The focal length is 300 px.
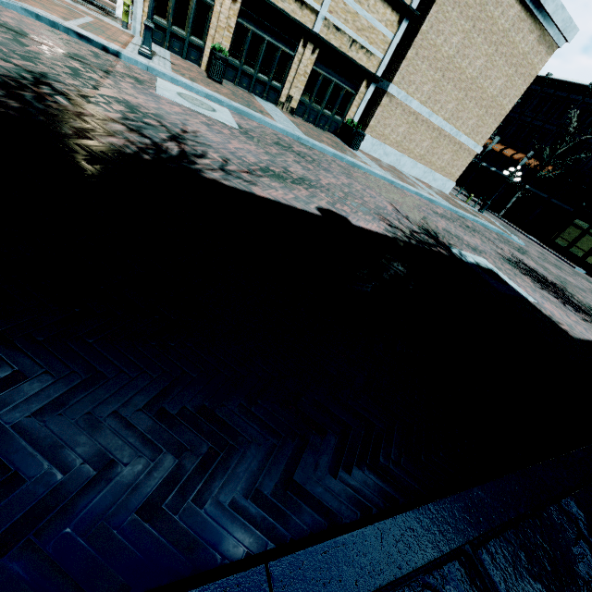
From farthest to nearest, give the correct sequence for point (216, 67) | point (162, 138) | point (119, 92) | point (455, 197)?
1. point (455, 197)
2. point (216, 67)
3. point (119, 92)
4. point (162, 138)

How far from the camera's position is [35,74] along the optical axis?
15.1 ft

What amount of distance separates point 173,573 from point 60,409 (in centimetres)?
93

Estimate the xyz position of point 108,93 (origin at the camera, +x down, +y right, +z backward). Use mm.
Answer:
(-3721, -3448, -5449)

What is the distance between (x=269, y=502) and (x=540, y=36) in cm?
2620

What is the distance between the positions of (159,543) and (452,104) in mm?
23424

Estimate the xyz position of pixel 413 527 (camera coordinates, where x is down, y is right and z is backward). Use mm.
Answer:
(1308, 666, -1671)

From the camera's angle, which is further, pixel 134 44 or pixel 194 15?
pixel 194 15

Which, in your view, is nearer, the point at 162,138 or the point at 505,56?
the point at 162,138

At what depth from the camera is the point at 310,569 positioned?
51.9 inches

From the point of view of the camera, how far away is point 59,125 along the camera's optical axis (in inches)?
146

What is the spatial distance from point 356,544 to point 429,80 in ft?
70.7

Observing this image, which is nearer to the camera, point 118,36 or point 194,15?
point 118,36

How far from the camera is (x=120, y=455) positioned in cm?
146

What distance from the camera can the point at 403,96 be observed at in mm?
16781

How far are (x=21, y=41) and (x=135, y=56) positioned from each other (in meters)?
3.65

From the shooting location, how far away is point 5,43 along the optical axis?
16.5 ft

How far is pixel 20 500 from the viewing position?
120cm

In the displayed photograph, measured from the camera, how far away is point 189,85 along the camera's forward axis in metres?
8.90

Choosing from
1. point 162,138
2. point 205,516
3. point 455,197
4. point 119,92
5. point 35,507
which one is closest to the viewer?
point 35,507

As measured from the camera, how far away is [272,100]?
15180 millimetres

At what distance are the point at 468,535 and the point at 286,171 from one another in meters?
6.83

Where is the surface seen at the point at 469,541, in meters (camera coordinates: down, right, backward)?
(1.46, 1.03, -1.76)
